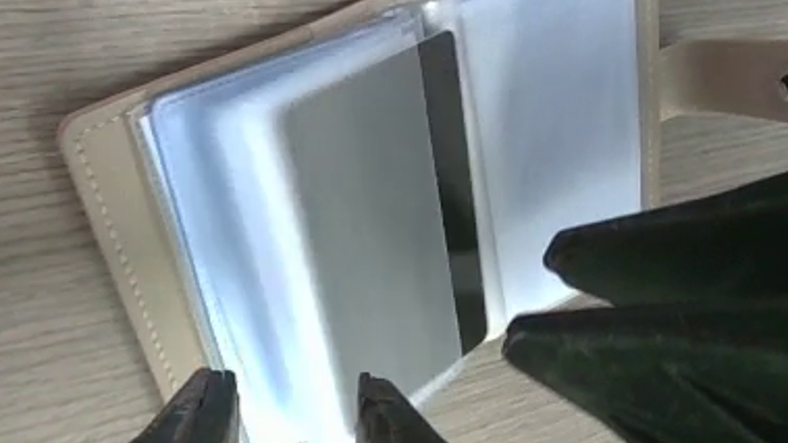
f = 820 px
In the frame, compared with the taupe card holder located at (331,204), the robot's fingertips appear lower.
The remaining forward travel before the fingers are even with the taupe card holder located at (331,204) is 5 cm.
